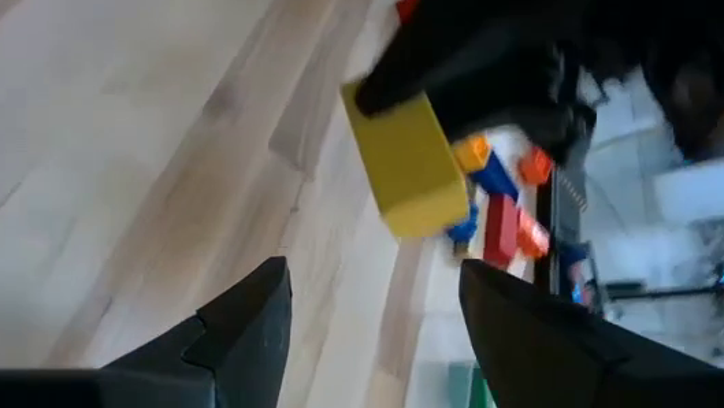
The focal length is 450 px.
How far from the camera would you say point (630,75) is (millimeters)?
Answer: Approx. 181 millimeters
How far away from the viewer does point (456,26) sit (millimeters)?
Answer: Approx. 153 millimeters
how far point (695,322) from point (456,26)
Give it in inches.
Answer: Approx. 155.7 inches
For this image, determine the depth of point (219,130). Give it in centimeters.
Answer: Approx. 24.2 centimeters
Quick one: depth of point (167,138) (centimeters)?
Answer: Approx. 21.7 centimeters
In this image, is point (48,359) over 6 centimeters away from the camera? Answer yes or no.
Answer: Yes
